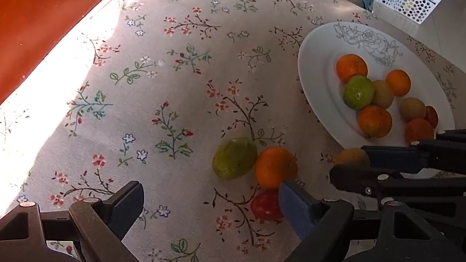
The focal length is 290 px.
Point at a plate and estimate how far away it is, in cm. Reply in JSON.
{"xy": [331, 41], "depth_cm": 29.5}
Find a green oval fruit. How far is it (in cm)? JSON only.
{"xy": [234, 158], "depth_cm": 19.8}
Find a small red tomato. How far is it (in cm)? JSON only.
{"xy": [264, 206], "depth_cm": 18.5}
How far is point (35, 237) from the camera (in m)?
0.068
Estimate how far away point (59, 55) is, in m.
0.266
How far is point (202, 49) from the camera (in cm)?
28.6
